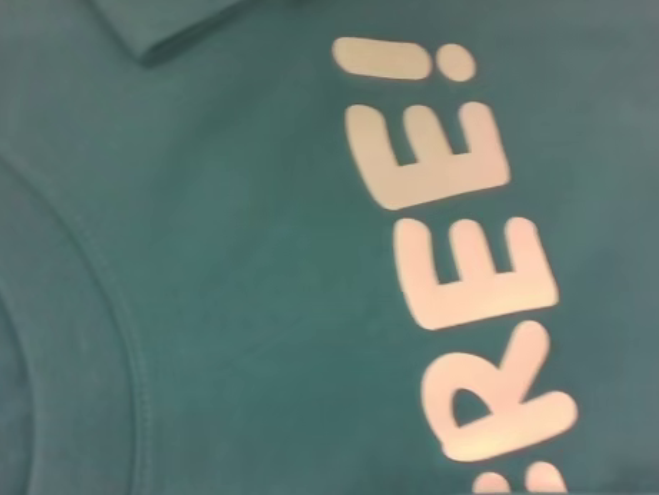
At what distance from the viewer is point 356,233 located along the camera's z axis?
263mm

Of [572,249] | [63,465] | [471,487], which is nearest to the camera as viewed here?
[63,465]

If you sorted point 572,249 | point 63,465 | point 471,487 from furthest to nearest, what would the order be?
point 572,249, point 471,487, point 63,465

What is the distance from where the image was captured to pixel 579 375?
0.28 m

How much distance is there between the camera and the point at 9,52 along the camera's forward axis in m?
0.24

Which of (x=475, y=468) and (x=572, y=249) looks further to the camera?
(x=572, y=249)

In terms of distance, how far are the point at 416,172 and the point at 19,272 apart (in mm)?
125

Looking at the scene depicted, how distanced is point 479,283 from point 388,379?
0.153ft

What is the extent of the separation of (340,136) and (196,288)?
70 millimetres

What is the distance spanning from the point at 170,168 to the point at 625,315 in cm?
15.7

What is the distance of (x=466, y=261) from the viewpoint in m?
0.27

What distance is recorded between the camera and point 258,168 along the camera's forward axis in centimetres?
25.7

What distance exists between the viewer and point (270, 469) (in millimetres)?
228

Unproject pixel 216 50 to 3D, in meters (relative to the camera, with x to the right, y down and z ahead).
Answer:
(-0.034, -0.060, 0.265)

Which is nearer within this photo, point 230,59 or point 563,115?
point 230,59

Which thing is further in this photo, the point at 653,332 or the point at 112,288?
the point at 653,332

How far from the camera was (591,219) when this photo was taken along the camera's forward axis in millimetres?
298

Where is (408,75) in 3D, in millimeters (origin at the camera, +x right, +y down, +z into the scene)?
(26, -57, 290)

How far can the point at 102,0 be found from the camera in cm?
25.5

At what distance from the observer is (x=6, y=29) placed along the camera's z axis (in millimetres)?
242

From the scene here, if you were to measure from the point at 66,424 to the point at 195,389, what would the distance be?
0.110 ft

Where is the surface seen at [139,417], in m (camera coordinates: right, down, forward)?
(-0.049, 0.043, 0.220)

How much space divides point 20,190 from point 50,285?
0.03 meters
